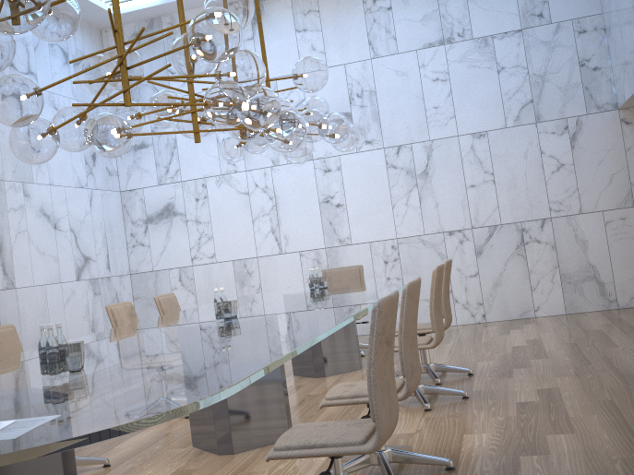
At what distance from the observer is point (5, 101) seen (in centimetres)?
411

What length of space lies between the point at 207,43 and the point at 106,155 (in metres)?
1.37

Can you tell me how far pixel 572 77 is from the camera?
1073cm

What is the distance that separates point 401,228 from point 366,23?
113 inches

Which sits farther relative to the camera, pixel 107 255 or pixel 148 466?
pixel 107 255

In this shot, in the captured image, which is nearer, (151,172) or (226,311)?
(226,311)

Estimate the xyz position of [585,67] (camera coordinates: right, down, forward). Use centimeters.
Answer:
(344, -218, 1069)

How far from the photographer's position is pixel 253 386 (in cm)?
535

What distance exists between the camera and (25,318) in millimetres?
9279

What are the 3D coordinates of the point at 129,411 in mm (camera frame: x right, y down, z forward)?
(-514, 478, 2232)

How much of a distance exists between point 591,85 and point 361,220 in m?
3.43

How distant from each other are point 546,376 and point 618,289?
4.52 meters

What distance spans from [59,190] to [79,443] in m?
8.94

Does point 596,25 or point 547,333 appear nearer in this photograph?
point 547,333

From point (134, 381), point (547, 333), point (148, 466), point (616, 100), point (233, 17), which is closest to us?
point (134, 381)

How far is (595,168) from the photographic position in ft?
35.0

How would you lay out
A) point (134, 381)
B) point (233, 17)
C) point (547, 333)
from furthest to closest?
point (547, 333), point (233, 17), point (134, 381)

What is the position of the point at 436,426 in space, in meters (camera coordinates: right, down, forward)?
(0.76, 1.21, 5.34)

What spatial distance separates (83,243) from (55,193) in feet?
2.84

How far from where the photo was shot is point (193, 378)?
9.02 ft

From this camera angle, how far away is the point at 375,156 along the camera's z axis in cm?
1128

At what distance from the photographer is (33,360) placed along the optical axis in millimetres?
4254

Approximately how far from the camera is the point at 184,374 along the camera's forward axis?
290 centimetres
